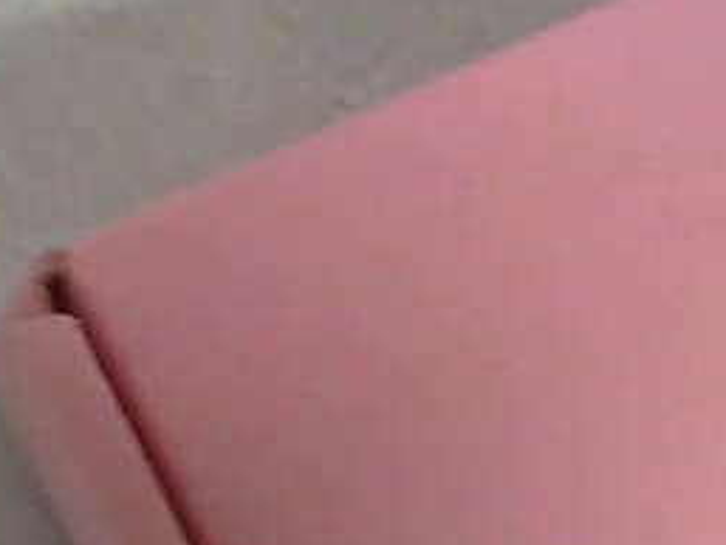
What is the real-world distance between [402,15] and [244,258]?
61 mm

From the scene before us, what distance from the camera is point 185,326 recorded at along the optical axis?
0.375ft

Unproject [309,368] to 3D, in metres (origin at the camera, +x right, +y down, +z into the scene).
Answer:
(-0.006, 0.010, 0.118)

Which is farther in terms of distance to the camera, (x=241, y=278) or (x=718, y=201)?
(x=718, y=201)

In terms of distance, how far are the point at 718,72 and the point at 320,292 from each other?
58mm

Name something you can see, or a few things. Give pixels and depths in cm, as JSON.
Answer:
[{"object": "paper box", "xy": [645, 478], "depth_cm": 13.1}]

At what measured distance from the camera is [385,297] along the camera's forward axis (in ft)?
0.400

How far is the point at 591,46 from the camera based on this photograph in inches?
5.31

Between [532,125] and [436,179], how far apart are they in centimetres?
1.4

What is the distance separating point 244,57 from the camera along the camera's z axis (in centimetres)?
15.3

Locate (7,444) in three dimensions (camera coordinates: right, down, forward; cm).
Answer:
(-4.3, 2.1, 13.1)

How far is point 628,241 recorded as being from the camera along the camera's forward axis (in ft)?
0.439

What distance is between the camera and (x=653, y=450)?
0.132 metres

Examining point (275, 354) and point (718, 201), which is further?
point (718, 201)

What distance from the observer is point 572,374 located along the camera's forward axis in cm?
12.9

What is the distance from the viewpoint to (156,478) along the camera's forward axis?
111 mm
